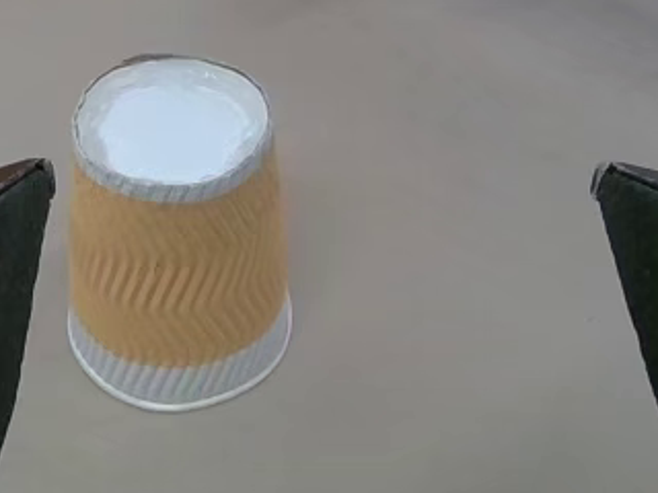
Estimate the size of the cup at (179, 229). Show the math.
Real size ≈ 9.9 cm
Opposite edges: (179, 58), (179, 409)
Size in pixels = 409 - 58 = 351 px
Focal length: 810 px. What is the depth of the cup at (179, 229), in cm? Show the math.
Depth = focal length × real size / size in pixels = 810 × 9.9 / 351 = 22.8 cm
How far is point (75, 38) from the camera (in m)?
0.361
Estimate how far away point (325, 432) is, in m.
0.225
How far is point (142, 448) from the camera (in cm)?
22.0
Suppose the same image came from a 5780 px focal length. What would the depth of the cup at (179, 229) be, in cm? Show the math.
Depth = focal length × real size / size in pixels = 5780 × 9.9 / 351 = 163.0 cm
